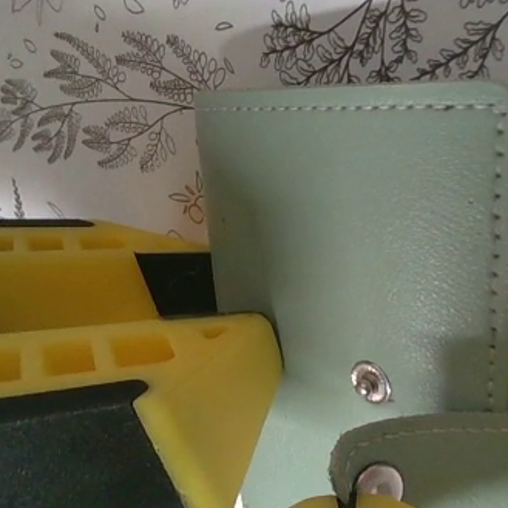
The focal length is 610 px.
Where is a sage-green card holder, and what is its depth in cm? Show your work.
Location: (368, 206)
Edges: (369, 466), (409, 85)
Span in the image = √((409 − 369)² + (466 − 85)²) = 383 px
Actual span ≈ 5.8 cm
Distance from the camera = focal length × actual span ÷ span in the image = 610 × 5.8 ÷ 383 = 9.2 cm
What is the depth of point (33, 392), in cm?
8.8
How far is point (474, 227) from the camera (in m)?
0.09
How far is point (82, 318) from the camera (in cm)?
13.6
